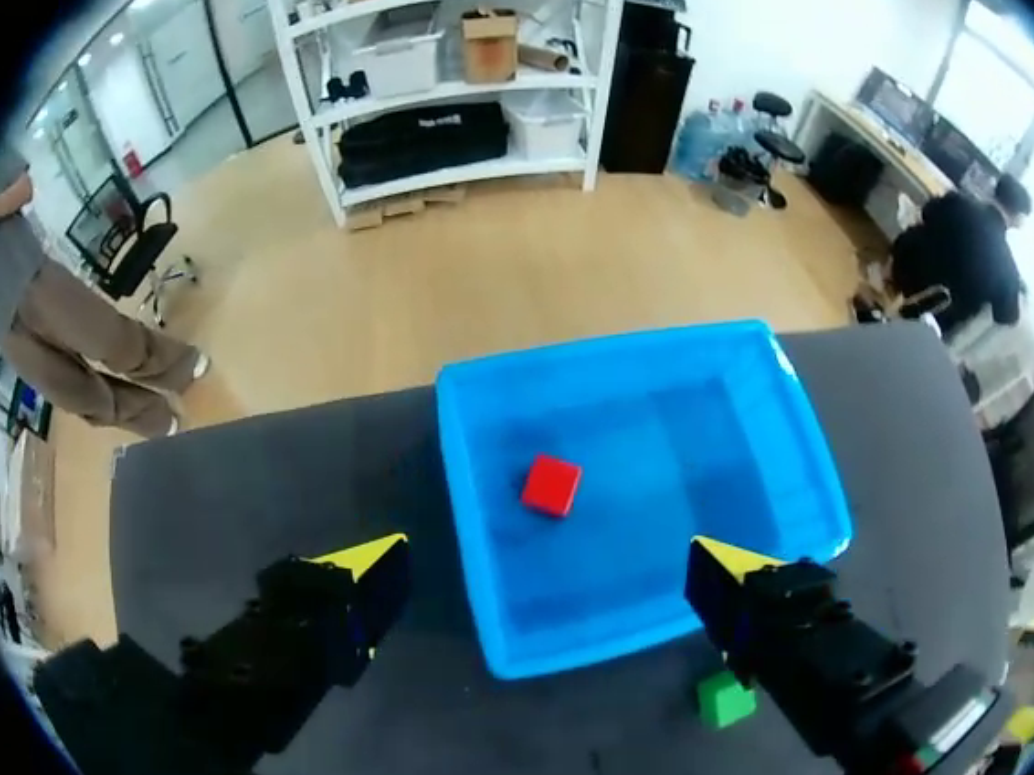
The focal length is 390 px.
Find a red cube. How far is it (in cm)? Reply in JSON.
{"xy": [550, 485], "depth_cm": 22.1}
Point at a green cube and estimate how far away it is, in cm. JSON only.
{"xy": [724, 699], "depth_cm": 16.8}
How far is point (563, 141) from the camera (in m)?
1.308
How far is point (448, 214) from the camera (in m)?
1.404
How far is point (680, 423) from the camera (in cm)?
27.5
